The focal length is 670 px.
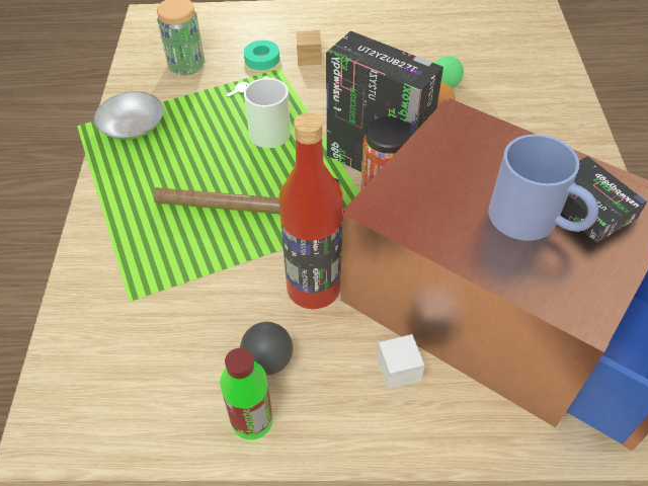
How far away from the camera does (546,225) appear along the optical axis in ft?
2.435

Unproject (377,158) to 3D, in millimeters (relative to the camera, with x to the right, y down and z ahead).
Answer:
(72, -115, 923)

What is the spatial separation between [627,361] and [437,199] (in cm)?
31.7

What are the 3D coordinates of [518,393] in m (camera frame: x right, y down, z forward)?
(0.231, 0.179, 0.811)

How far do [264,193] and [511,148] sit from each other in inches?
17.04

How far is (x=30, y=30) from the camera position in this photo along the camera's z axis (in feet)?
8.560

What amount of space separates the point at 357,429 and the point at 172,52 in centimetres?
75.0

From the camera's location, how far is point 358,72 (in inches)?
36.71

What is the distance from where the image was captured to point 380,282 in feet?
2.738

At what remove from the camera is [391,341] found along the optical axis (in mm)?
836

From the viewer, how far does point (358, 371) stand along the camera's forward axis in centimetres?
86.0

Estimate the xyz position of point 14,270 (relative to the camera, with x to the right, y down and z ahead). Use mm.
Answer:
(-880, 79, 1881)

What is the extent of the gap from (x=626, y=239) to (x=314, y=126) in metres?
0.368

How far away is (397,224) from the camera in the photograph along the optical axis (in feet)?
2.542

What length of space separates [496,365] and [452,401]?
0.251ft

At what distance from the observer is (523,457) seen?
791 mm

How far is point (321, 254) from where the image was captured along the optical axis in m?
0.825

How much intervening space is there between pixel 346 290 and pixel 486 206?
8.57 inches
